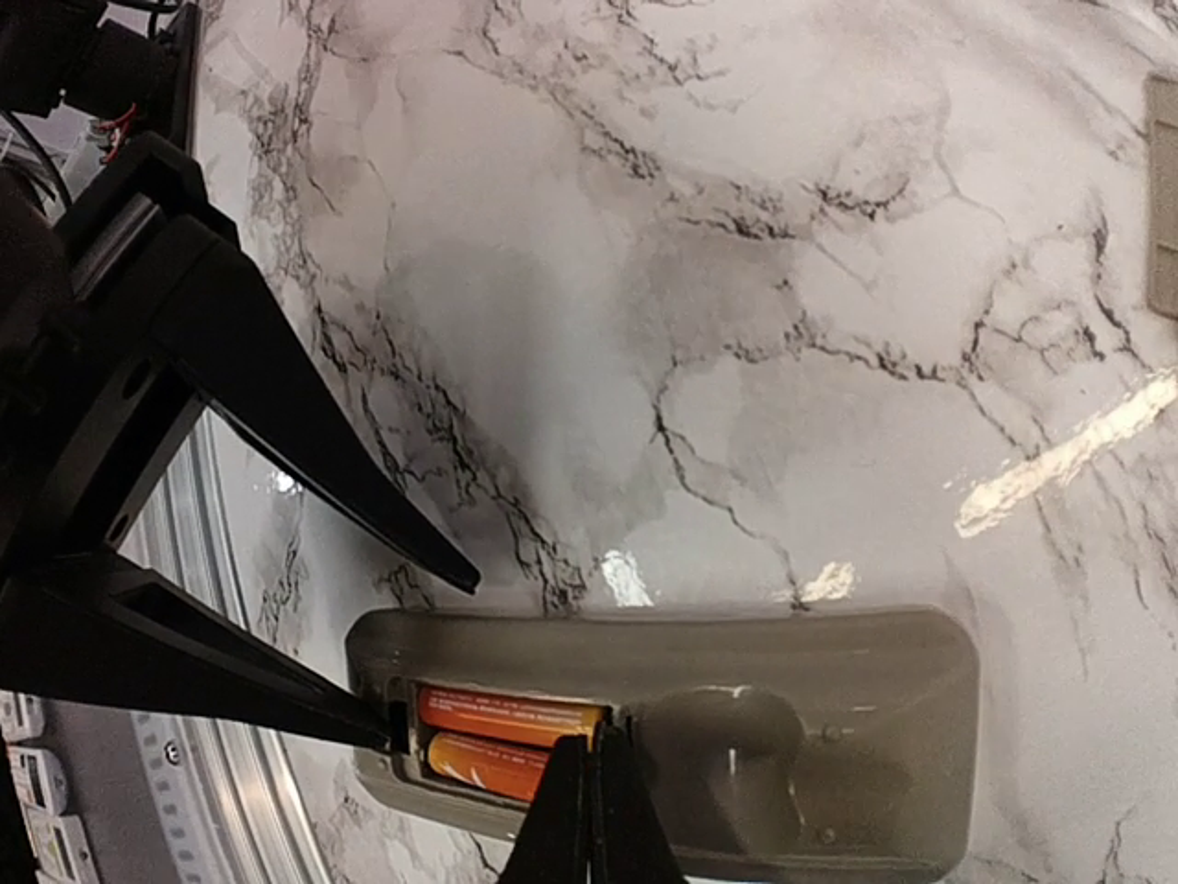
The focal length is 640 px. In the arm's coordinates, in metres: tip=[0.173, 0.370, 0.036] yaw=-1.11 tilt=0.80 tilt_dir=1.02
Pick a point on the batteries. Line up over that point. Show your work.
Batteries: pixel (507, 715)
Going straight down, the gripper lands at: (588, 754)
Offset right in the image ≈ -0.020 m
Offset up in the image ≈ 0.003 m
Image right, in the arm's axes = (cos(yaw), sin(yaw)) = (cos(-1.11), sin(-1.11)) = (0.445, -0.896)
Image up, in the arm's axes = (-sin(yaw), cos(yaw)) = (0.896, 0.445)
Move = offset right × image right + offset up × image up = -0.020 × (0.445, -0.896) + 0.003 × (0.896, 0.445) = (-0.006, 0.019) m
New position = tip + move = (0.173, 0.370) + (-0.006, 0.019) = (0.167, 0.389) m
Distance to move = √((-0.006)² + 0.019²) = 0.01992 m
Lined up before moving (within 0.02 m)? 0.01992 < 0.02, so yes
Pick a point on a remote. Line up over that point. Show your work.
Remote: pixel (829, 700)
Going straight down, the gripper lands at: (588, 754)
Offset right in the image ≈ 0.037 m
Offset up in the image ≈ 0.009 m
Image right, in the arm's axes = (cos(yaw), sin(yaw)) = (cos(-1.11), sin(-1.11)) = (0.445, -0.896)
Image up, in the arm's axes = (-sin(yaw), cos(yaw)) = (0.896, 0.445)
Move = offset right × image right + offset up × image up = 0.037 × (0.445, -0.896) + 0.009 × (0.896, 0.445) = (0.025, -0.029) m
New position = tip + move = (0.173, 0.370) + (0.025, -0.029) = (0.198, 0.341) m
Distance to move = √(0.025² + (-0.029)²) = 0.038 m
Lined up before moving (within 0.02 m)? 0.038 ≥ 0.02, so no
